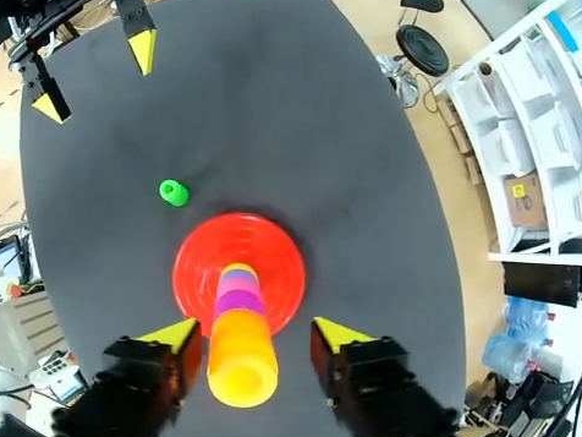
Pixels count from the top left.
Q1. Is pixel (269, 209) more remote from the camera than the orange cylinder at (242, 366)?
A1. yes

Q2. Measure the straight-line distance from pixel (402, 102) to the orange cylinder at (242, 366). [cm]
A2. about 151.6 cm

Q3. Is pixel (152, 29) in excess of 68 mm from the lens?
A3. yes

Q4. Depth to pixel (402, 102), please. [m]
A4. about 1.254 m

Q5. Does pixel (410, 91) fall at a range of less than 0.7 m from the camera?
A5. no

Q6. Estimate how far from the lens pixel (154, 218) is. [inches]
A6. about 12.3 in

